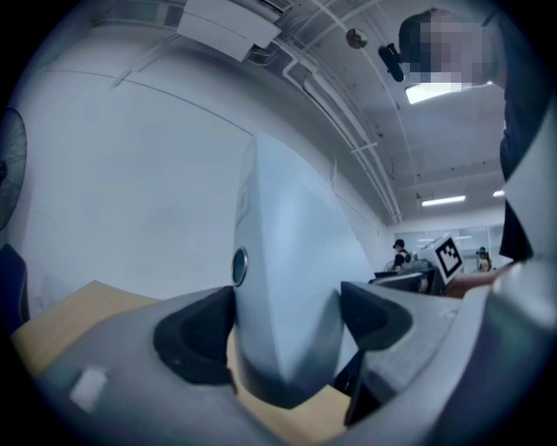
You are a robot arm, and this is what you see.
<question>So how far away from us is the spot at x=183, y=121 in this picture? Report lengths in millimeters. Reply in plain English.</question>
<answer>The spot at x=183, y=121 appears at a camera distance of 669 mm.</answer>
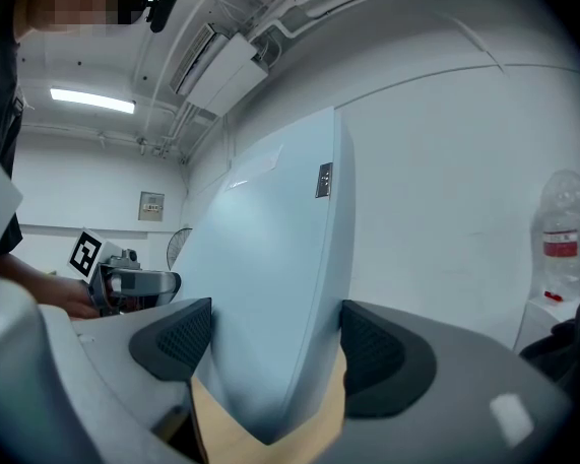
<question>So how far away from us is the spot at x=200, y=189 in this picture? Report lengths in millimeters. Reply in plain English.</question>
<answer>The spot at x=200, y=189 appears at a camera distance of 2217 mm.</answer>
